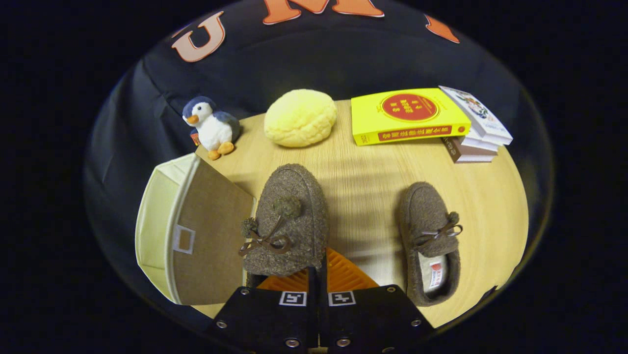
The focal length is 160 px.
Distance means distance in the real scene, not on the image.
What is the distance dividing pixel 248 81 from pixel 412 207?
27.32 inches

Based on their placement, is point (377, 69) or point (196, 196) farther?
point (377, 69)

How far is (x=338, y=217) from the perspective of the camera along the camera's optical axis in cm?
27.4

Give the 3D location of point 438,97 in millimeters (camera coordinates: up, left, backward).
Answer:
(240, -289, -252)

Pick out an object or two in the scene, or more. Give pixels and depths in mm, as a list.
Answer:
- wooden table (368, 182): 293 mm
- brown slipper (289, 221): 121 mm
- box (196, 231): 164 mm

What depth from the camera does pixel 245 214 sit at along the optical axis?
28.0 centimetres

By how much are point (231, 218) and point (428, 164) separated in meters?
0.39

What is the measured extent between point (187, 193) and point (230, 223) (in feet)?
0.34

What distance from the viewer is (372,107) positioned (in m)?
0.33

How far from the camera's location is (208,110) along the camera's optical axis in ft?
1.07

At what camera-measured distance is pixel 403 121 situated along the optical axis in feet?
0.89

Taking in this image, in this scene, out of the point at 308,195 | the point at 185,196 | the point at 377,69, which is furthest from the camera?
the point at 377,69

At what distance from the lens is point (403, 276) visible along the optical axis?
191 mm

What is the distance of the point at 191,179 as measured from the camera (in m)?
0.17

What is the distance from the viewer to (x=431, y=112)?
0.25 meters

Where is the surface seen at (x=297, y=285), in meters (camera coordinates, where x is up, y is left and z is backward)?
(-0.073, 0.014, -0.081)

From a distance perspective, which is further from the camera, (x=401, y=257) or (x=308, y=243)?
(x=401, y=257)

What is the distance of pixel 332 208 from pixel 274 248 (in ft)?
0.61
